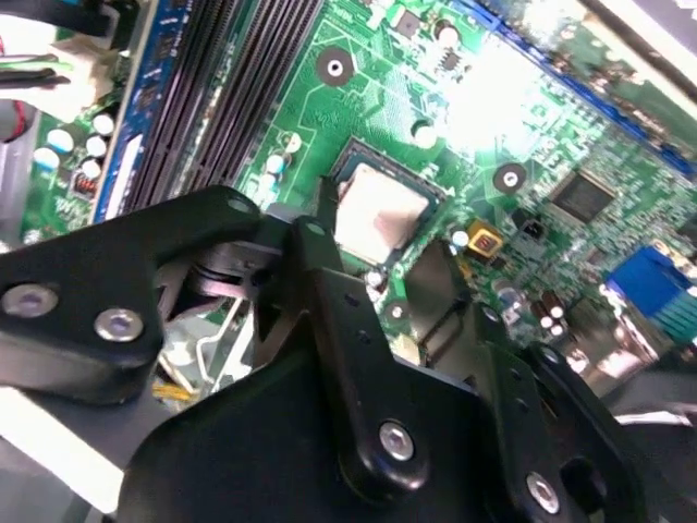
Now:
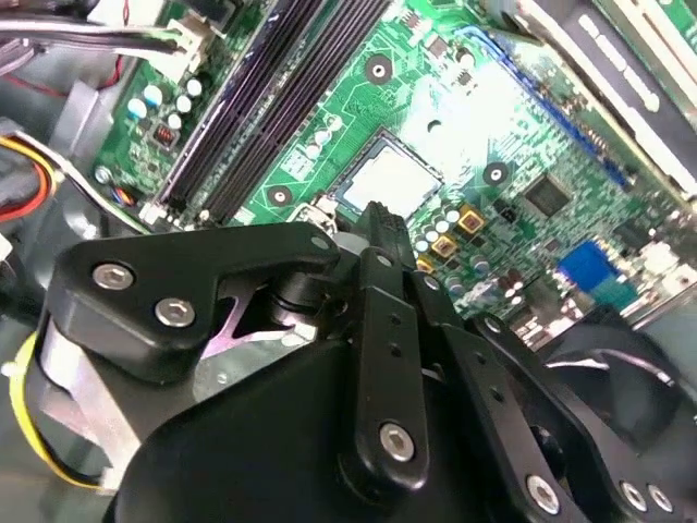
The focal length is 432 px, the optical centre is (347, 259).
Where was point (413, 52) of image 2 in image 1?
[376, 37]
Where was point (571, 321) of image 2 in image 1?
[633, 356]
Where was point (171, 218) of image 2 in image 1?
hidden
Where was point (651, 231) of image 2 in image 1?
out of view
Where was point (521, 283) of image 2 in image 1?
[560, 308]
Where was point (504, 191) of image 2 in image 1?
[525, 198]
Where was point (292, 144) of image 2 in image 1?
[244, 175]
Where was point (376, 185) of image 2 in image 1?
[357, 213]
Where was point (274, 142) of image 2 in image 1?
[219, 176]
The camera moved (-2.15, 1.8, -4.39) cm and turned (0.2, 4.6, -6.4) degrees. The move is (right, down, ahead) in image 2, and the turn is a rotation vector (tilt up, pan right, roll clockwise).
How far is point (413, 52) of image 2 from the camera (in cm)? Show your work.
In image 1: (376, 37)
Lens distortion: small
With the camera's turn undone = (376, 37) rotated by (-0.2, -4.6, 6.4) degrees = (366, 43)
Shift in x = 366 − 413 = -47 px
Pixels from centre = 366 − 347 = 19 px
Depth = (focal length × move right − pixels from centre × move ahead) / shift = (432 × (-2.15) − 19 × (-4.39)) / (-47) = (-928.8 − (-83.41)) / (-47) = -845.39 / (-47) = 18.0 cm
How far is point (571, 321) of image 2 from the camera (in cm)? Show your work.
In image 1: (633, 356)
Lens distortion: small
With the camera's turn undone = (633, 356) rotated by (-0.2, -4.6, 6.4) degrees = (574, 381)
Shift in y = 381 − 321 = 60 px
Pixels from centre = 381 − 259 = 122 px
Depth = (focal length × move down − pixels from centre × move ahead) / shift = (432 × 1.8 − 122 × (-4.39)) / 60 = (777.6 − (-535.58)) / 60 = 1313.18 / 60 = 21.9 cm
